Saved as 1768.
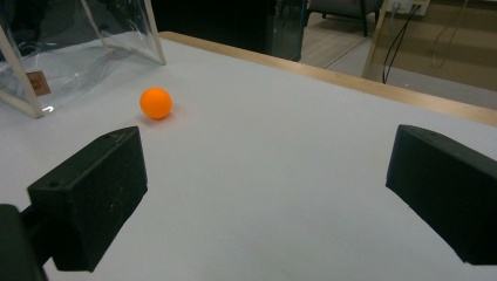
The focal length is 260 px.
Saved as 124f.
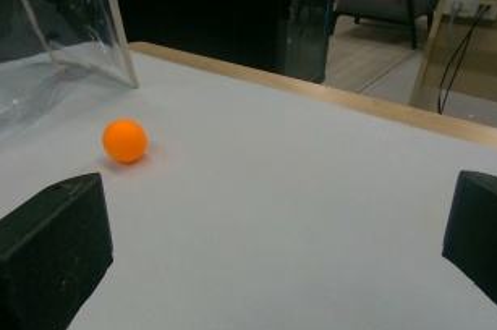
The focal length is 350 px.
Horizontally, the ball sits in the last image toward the left.
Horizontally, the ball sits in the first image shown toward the left.
